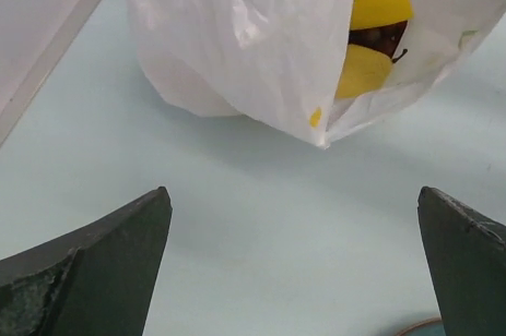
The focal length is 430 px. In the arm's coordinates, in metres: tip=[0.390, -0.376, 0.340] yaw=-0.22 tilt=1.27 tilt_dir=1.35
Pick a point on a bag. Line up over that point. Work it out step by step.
Bag: at (249, 26)
Spot straight below the gripper: (290, 279)
Error right in the image ~ -0.022 m
Error up in the image ~ 0.097 m
Image right, in the arm's axes = (cos(yaw), sin(yaw)) = (cos(-0.22), sin(-0.22)) = (0.976, -0.218)
Image up, in the arm's axes = (-sin(yaw), cos(yaw)) = (0.218, 0.976)
Move = error right * image right + error up * image up = -0.022 * (0.976, -0.218) + 0.097 * (0.218, 0.976) = (0.000, 0.099) m
New position = tip + move = (0.390, -0.376) + (0.000, 0.099) = (0.390, -0.277) m
Length of the move = sqrt(0.000**2 + 0.099**2) = 0.099 m
Lined up to begin with (within 0.02 m)? 0.099 >= 0.02, so no
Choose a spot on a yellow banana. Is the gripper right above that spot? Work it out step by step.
Yellow banana: at (381, 8)
Spot straight below the gripper: (290, 279)
Error right in the image ~ 0.102 m
Error up in the image ~ 0.293 m
Image right, in the arm's axes = (cos(yaw), sin(yaw)) = (cos(-0.22), sin(-0.22)) = (0.976, -0.218)
Image up, in the arm's axes = (-sin(yaw), cos(yaw)) = (0.218, 0.976)
Move = error right * image right + error up * image up = 0.102 * (0.976, -0.218) + 0.293 * (0.218, 0.976) = (0.163, 0.264) m
New position = tip + move = (0.390, -0.376) + (0.163, 0.264) = (0.553, -0.112) m
Length of the move = sqrt(0.163**2 + 0.264**2) = 0.310 m
Lined up (within 0.02 m)? 0.310 >= 0.02, so no
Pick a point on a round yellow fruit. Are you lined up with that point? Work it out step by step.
Round yellow fruit: at (363, 71)
Spot straight below the gripper: (290, 279)
Error right in the image ~ 0.079 m
Error up in the image ~ 0.215 m
Image right, in the arm's axes = (cos(yaw), sin(yaw)) = (cos(-0.22), sin(-0.22)) = (0.976, -0.218)
Image up, in the arm's axes = (-sin(yaw), cos(yaw)) = (0.218, 0.976)
Move = error right * image right + error up * image up = 0.079 * (0.976, -0.218) + 0.215 * (0.218, 0.976) = (0.124, 0.193) m
New position = tip + move = (0.390, -0.376) + (0.124, 0.193) = (0.514, -0.183) m
Length of the move = sqrt(0.124**2 + 0.193**2) = 0.229 m
Lined up (within 0.02 m)? 0.229 >= 0.02, so no
